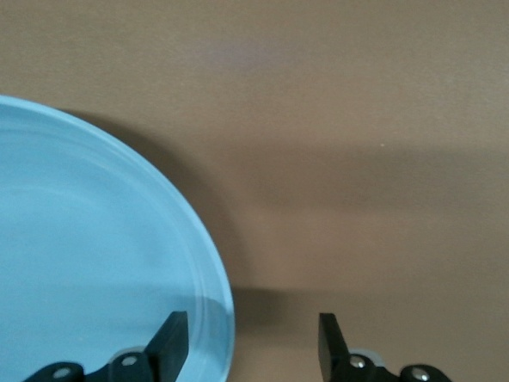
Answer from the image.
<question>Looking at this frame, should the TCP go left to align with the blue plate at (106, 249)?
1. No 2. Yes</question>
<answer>2</answer>
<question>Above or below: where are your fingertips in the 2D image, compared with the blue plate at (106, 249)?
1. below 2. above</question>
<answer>1</answer>
